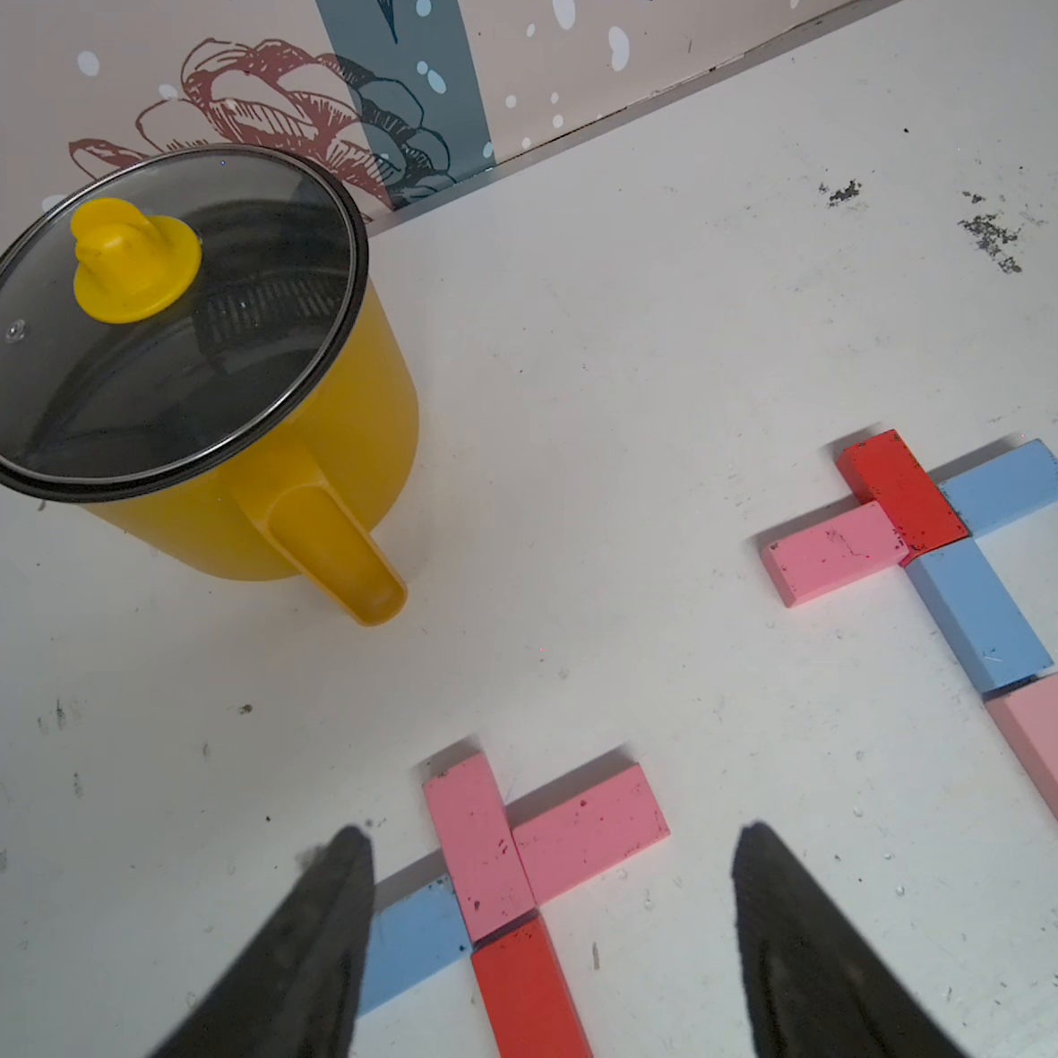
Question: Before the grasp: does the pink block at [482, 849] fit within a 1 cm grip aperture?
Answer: No

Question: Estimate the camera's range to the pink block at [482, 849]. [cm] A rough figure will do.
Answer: 25

